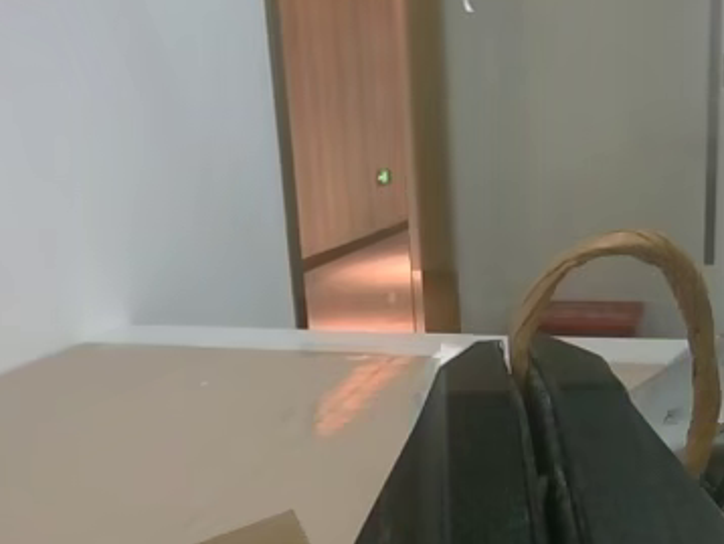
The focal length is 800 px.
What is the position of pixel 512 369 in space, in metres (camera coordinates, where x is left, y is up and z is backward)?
(-0.016, -0.010, -0.085)

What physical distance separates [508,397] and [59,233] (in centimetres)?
91.1

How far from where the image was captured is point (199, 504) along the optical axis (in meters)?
0.499

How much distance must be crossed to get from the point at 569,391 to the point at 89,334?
3.090 ft

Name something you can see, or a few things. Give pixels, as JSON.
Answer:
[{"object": "handle", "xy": [702, 350]}]

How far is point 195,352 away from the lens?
87.5 centimetres

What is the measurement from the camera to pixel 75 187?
3.076 feet

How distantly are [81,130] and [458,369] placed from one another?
0.936 m

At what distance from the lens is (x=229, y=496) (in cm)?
50.7

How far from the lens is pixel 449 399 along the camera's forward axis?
0.077m

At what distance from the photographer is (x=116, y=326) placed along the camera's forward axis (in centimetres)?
99.3

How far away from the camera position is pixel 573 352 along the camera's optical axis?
0.274ft

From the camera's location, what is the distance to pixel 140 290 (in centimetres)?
102.7

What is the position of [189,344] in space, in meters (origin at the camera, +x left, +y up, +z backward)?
(0.190, -0.081, -0.904)
